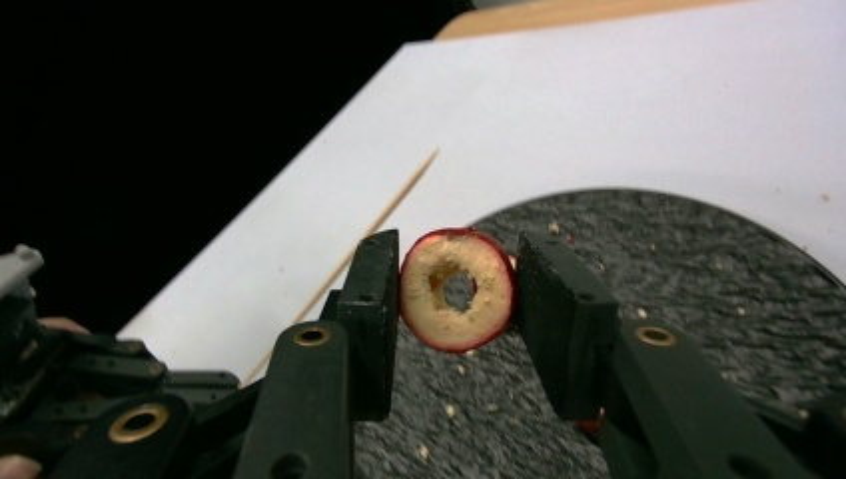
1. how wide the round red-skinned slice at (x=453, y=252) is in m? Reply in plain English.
The true width of the round red-skinned slice at (x=453, y=252) is 0.022 m.
